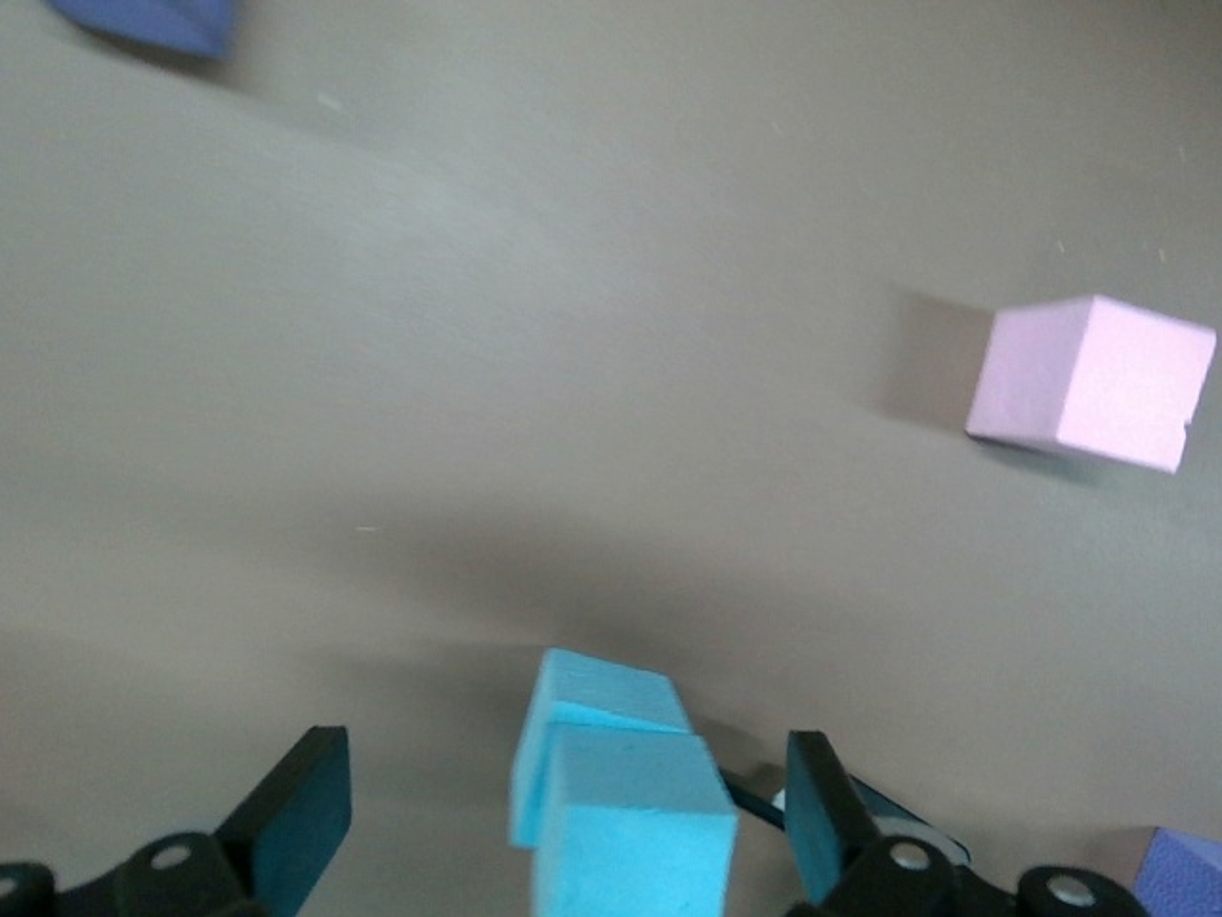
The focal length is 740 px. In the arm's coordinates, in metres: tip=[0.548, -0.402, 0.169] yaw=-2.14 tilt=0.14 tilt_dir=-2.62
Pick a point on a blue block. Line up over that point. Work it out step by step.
Blue block: pixel (579, 688)
Spot straight below the gripper: (546, 544)
Offset right in the picture ≈ 0.011 m
Offset up in the picture ≈ -0.054 m
Picture right, in the arm's axes = (cos(yaw), sin(yaw)) = (cos(-2.14), sin(-2.14)) = (-0.539, -0.842)
Picture up, in the arm's axes = (-sin(yaw), cos(yaw)) = (0.842, -0.539)
Move = offset right × picture right + offset up × picture up = 0.011 × (-0.539, -0.842) + (-0.054) × (0.842, -0.539) = (-0.051, 0.020) m
New position = tip + move = (0.548, -0.402) + (-0.051, 0.020) = (0.497, -0.382) m
Distance to move = √((-0.051)² + 0.020²) = 0.055 m
Lined up before moving (within 0.02 m)? 0.055 ≥ 0.02, so no
